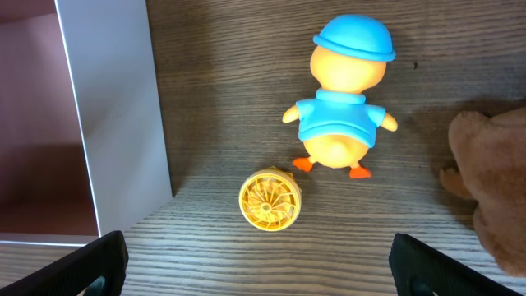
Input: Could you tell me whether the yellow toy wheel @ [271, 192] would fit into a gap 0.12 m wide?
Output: Yes
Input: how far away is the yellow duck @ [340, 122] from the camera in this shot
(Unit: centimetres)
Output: Roughly 17.6 cm from the viewpoint.
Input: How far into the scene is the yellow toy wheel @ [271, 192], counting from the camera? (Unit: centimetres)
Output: Roughly 21.7 cm from the viewpoint.
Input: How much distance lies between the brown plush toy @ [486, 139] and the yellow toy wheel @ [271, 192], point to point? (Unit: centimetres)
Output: About 14.5 cm, straight-line.
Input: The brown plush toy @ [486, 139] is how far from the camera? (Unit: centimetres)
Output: About 15.6 cm.
